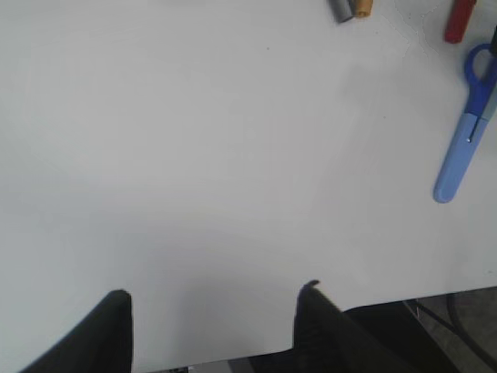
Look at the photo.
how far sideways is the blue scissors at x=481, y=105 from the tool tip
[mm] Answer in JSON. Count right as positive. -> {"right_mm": 204}
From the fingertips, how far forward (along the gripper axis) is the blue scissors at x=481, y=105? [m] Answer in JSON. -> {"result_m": 0.245}
